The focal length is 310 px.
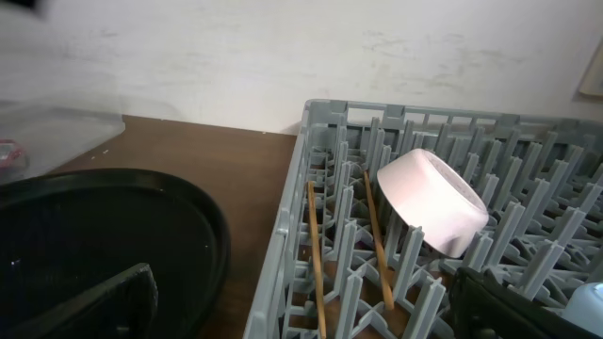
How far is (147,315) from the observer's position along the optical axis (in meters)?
0.091

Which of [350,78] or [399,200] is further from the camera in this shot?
[350,78]

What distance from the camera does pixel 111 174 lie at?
0.449 meters

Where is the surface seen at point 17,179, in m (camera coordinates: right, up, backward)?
(-0.410, -0.016, -0.442)

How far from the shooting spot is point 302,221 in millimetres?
378

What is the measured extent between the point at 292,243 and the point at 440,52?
443mm

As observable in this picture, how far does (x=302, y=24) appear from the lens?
1.806ft

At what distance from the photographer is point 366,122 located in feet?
1.785

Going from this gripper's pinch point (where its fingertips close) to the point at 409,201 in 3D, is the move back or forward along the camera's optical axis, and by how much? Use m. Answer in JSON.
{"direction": "forward", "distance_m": 0.191}

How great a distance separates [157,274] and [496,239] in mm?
357

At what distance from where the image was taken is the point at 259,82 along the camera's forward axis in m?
0.617

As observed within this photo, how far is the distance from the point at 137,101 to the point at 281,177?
425mm

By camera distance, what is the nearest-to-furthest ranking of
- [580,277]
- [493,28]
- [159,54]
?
1. [580,277]
2. [493,28]
3. [159,54]

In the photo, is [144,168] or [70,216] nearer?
[70,216]

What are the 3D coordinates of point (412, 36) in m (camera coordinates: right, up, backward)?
(0.195, 0.227, -0.522)

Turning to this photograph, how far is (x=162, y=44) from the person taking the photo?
0.621 meters

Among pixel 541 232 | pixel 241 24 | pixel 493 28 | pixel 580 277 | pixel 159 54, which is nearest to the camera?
pixel 580 277

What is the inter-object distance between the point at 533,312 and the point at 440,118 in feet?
1.696

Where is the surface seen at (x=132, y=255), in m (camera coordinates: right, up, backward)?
(-0.184, -0.097, -0.336)

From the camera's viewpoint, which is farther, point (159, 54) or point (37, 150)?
point (159, 54)

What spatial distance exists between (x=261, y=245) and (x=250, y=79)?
0.376 m

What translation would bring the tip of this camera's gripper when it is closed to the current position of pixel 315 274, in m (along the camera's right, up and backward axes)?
(0.016, -0.065, -0.192)

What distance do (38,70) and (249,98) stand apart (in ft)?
1.697

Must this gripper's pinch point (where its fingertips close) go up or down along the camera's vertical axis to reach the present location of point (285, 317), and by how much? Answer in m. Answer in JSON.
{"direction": "down", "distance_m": 0.090}

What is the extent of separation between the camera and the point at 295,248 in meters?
0.299

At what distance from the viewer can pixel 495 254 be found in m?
0.325

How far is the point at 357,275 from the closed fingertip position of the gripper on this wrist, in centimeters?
12.2
